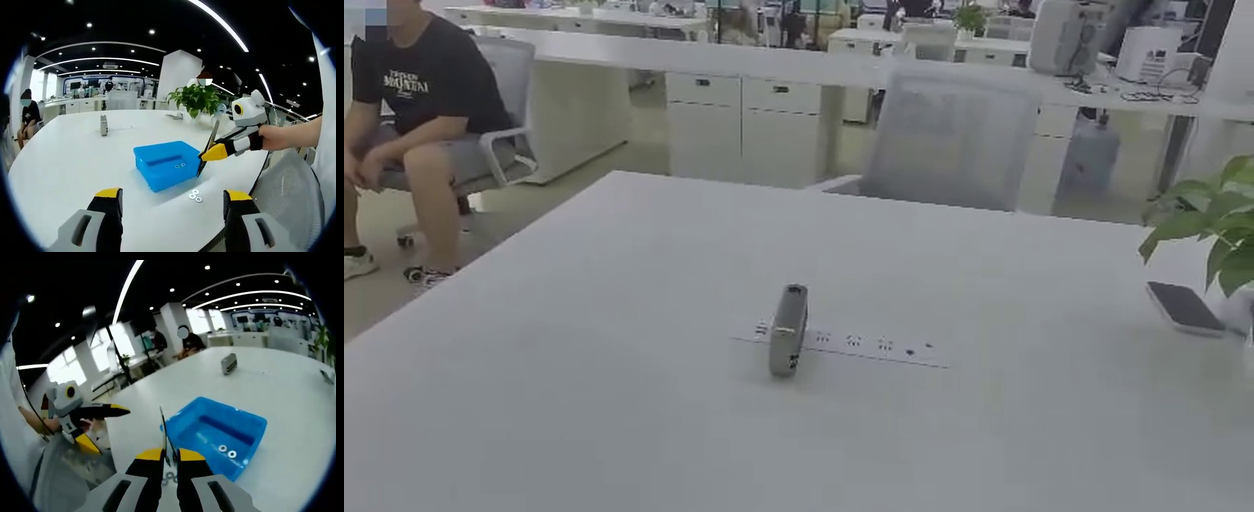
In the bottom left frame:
How much farther into the scene does the point at (249, 327) lie than the point at (123, 413)?
Roughly 3.023 metres.
how far is the point at (102, 363) from the point at (249, 327) in real life
Roughly 6.165 metres.
What's the 3D distance the point at (174, 375) to the point at (211, 362)?
Roughly 0.250 metres.
I want to know how far the point at (216, 390) is from the camera.
Roughly 0.356 metres.
what depth is the point at (174, 375) at
Roughly 0.615 metres.
